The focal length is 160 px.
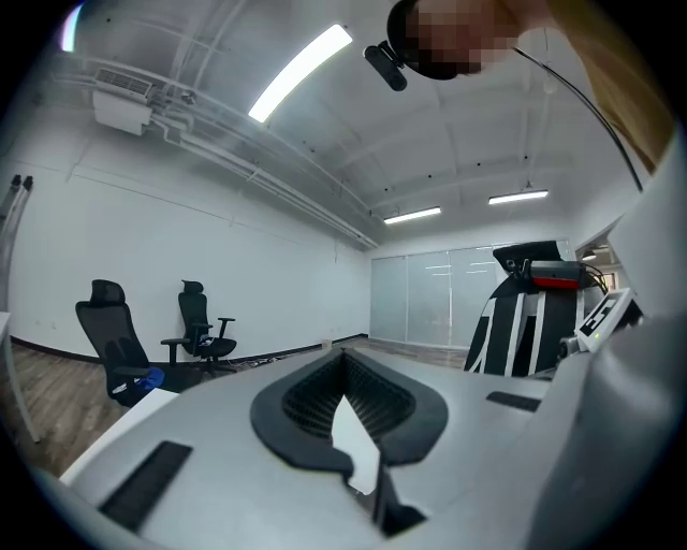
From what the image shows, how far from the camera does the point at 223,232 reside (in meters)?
1.953

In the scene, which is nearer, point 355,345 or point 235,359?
point 235,359

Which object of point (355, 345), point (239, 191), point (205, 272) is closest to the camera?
point (205, 272)

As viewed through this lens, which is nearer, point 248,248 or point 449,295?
point 248,248

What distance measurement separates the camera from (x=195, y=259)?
165.3 cm

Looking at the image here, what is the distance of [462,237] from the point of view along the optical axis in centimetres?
329.2

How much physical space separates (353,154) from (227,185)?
7.036 ft

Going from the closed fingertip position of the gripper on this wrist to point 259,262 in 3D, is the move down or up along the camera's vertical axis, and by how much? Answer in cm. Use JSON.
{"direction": "up", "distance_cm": 19.5}

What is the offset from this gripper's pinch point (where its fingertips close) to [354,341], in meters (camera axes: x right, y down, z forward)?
(0.329, 1.723, 3.817)

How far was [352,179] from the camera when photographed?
3276mm

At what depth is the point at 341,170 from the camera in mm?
3017

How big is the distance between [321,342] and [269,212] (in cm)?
274.7

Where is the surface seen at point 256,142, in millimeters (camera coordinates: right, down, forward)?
(-1204, -1825, 1757)

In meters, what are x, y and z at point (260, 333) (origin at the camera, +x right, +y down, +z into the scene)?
(-1.272, 0.972, 2.288)

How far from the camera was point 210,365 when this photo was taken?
4.678 ft

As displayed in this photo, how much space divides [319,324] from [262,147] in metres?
3.304

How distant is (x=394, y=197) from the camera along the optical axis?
3369 mm

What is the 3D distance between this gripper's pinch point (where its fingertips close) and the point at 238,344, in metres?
2.622

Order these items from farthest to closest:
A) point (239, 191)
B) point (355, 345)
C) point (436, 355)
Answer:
1. point (355, 345)
2. point (436, 355)
3. point (239, 191)

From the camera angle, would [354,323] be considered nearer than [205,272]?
No

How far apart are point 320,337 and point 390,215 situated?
364.3cm

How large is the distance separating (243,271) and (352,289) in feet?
9.008

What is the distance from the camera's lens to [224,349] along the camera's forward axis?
57.20 inches

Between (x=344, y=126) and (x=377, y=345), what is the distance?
4.442m

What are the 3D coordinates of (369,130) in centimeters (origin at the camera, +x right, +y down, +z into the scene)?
(45.4, -227.0, 208.9)

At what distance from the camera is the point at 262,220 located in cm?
243.9

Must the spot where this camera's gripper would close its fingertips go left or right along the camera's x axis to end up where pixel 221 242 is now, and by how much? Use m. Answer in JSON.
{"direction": "left", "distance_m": 1.674}
